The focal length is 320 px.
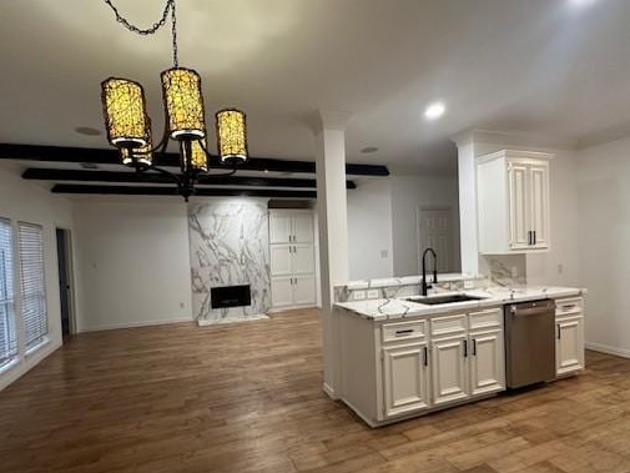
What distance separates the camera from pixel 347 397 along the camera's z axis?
2854mm

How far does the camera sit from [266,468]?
198 cm

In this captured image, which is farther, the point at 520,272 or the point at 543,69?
the point at 520,272

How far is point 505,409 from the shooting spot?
2780 millimetres

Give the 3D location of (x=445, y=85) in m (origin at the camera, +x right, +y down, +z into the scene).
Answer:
(1.02, -1.18, 2.76)

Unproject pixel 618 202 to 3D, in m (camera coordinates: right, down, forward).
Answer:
(3.53, -0.37, 4.16)

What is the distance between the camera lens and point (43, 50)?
1.92 metres

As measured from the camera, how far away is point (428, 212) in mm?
6366

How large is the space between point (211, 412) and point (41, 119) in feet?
10.2

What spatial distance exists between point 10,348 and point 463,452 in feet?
16.3

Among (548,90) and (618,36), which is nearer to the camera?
(618,36)

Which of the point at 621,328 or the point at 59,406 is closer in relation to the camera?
the point at 59,406

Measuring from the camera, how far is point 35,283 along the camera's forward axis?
4.31m

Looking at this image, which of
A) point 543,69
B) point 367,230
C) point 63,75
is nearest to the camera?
point 63,75

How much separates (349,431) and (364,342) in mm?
692

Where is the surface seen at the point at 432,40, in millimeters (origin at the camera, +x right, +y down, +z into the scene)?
(705, -1192, 2154)

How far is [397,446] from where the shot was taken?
2.25m

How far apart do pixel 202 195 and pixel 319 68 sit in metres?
4.60

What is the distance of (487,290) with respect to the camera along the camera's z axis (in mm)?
3609

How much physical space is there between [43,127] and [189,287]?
4.06 m

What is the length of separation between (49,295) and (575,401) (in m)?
6.74

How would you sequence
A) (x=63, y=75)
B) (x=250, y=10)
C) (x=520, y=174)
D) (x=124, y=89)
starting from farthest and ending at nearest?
(x=520, y=174) → (x=63, y=75) → (x=250, y=10) → (x=124, y=89)

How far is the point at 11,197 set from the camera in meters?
3.82
